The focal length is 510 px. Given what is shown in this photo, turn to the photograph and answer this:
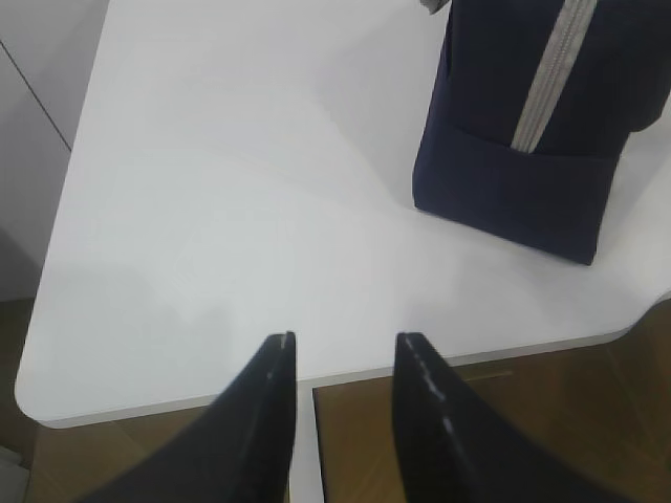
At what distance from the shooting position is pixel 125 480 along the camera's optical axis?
0.065 m

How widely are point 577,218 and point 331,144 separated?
0.219 metres

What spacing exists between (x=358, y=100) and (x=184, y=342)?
0.922 ft

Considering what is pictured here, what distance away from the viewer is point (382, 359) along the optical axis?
34.7 cm

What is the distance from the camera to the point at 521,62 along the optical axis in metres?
0.280

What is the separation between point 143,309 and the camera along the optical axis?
38.0cm

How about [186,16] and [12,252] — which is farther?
[12,252]

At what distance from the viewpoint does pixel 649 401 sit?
3.130 feet

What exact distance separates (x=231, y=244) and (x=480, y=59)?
229 mm

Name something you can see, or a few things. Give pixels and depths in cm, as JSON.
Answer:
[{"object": "lunch bag", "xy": [524, 137], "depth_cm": 30.8}]

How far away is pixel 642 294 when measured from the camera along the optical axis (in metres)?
0.362

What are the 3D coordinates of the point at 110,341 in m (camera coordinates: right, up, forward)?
(-0.159, -0.075, 0.367)

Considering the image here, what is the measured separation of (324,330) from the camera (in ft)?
1.186

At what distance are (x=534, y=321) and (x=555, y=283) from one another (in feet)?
0.119

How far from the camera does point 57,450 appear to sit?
102.4cm

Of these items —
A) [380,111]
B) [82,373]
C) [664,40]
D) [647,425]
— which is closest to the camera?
[664,40]

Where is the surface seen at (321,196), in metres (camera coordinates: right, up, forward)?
(-0.012, 0.032, 0.435)
